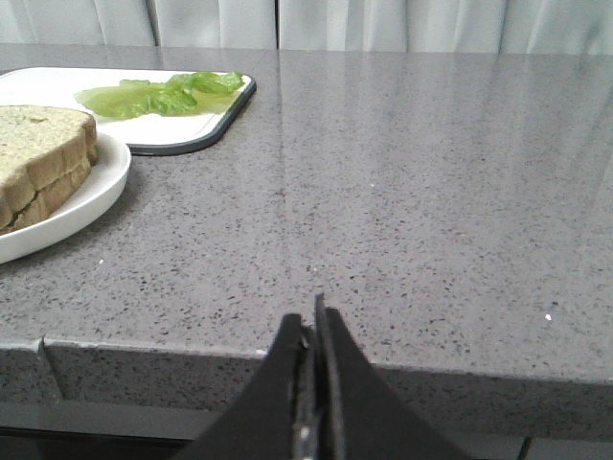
The sideways correction needed to align the end effector with the bread at x=48, y=143 is 16 centimeters to the left.
Moving straight along its axis, the tool tip reaches the level of the bread at x=48, y=143 after 19 centimeters.
